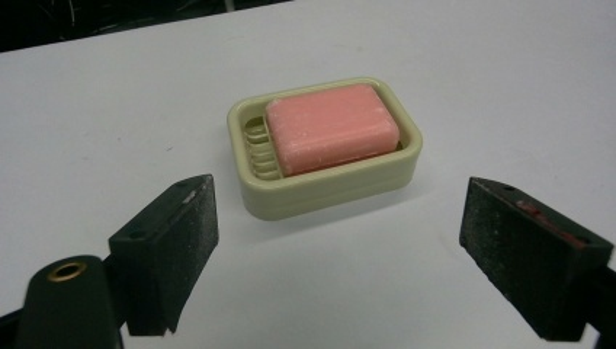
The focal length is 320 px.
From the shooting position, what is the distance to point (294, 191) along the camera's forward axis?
0.19 metres

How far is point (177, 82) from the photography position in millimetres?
289

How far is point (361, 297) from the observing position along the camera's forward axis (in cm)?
17.7

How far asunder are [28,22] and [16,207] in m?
1.42

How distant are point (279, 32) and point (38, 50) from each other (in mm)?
243

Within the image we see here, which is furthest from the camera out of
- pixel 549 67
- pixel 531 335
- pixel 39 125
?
pixel 549 67

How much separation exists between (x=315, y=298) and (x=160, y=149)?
161 mm

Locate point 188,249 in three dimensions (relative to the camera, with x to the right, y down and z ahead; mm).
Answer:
(-30, 19, 79)

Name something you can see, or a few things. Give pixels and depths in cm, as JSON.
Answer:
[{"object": "dish", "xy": [320, 186], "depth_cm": 19.2}, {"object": "soap", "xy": [331, 128], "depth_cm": 19.3}]

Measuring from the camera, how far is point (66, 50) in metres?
0.32

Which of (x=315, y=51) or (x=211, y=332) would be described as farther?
(x=315, y=51)

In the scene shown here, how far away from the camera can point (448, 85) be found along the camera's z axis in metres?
0.29

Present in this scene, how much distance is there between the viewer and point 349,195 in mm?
208

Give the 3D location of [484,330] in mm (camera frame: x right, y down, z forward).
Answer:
(94, 83, 167)

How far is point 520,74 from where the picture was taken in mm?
299

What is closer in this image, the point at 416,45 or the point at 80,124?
the point at 80,124

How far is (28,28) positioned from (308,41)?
1422 millimetres

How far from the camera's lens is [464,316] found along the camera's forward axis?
0.17m
